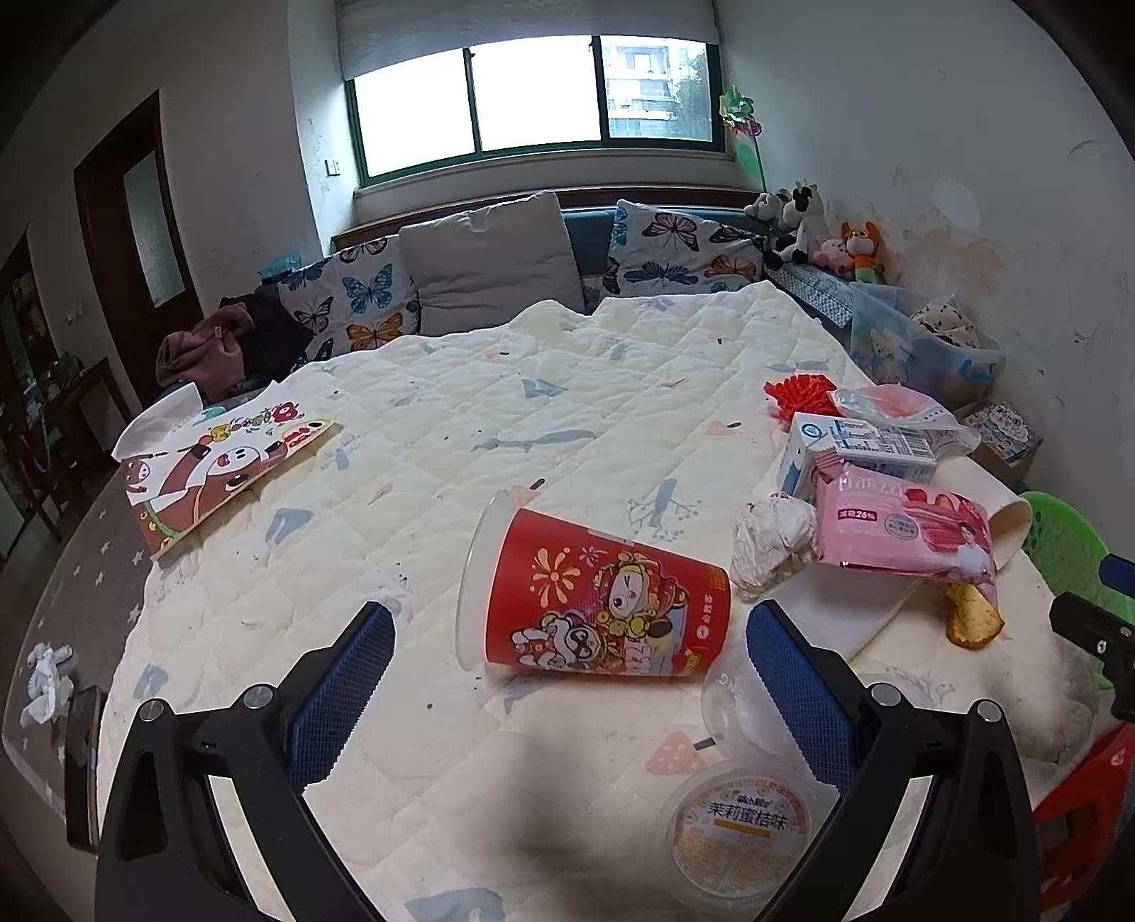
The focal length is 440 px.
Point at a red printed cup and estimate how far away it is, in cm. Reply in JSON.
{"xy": [604, 600], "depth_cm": 17.5}
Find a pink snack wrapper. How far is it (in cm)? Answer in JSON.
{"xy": [905, 525], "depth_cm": 17.4}
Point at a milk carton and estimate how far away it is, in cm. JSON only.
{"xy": [852, 447], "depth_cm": 23.2}
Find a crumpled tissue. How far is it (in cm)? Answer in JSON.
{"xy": [770, 540], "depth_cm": 20.5}
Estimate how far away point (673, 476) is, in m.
0.32
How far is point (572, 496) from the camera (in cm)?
31.5
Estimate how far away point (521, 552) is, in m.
0.18
